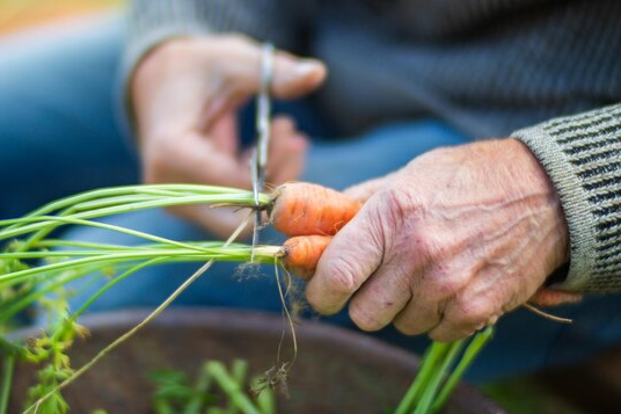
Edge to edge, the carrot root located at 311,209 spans 22 mm.
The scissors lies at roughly 596 mm from the camera.
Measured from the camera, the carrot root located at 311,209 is 519 mm away.
